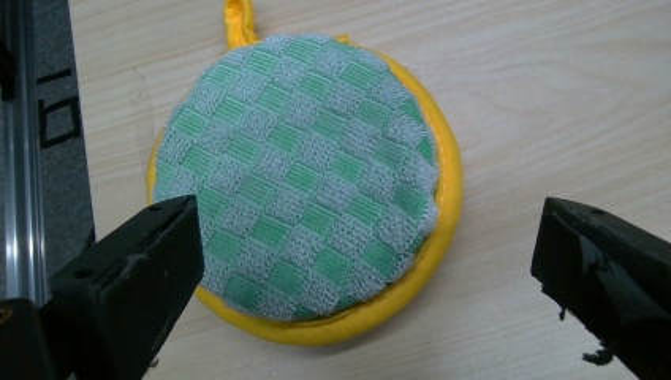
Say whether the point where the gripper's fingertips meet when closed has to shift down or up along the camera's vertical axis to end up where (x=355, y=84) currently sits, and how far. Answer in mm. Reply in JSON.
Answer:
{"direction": "up", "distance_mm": 45}

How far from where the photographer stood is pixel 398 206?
11.4 centimetres

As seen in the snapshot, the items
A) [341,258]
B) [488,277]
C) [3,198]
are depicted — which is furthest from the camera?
[3,198]

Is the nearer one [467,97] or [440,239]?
[440,239]

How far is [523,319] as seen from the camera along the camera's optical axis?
0.430ft

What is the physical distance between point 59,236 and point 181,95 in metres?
0.978

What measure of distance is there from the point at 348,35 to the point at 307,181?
86 millimetres

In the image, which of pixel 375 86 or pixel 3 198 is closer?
pixel 375 86

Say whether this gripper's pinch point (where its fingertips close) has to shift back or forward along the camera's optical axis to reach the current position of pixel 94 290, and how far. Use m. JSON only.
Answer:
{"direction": "back", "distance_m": 0.060}

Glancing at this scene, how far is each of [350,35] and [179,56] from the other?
86 mm

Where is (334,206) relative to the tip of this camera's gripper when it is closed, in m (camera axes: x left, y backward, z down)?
(0.010, -0.002, -0.002)

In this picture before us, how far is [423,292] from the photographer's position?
0.136m

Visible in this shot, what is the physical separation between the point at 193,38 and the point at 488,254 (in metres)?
0.171

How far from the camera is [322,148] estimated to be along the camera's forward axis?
0.394 feet

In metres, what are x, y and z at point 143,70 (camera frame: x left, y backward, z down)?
(0.097, -0.171, -0.060)

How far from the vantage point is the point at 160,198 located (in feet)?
0.403

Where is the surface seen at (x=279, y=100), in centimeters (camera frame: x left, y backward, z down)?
(2.1, -12.5, -3.3)

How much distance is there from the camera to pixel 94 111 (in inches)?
6.68

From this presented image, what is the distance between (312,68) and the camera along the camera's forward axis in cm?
12.6

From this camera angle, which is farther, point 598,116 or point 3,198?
point 3,198

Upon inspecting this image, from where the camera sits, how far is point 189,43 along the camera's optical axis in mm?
172

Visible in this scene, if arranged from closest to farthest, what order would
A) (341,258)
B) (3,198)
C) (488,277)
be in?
(341,258) < (488,277) < (3,198)

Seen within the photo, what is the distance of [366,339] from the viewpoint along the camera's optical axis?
0.135m

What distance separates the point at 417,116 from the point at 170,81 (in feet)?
0.405

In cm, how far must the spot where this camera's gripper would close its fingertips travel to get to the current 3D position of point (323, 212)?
1.4

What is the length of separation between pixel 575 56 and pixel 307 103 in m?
0.123

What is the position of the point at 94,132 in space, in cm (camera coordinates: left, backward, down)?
(11.8, -16.7, -2.9)
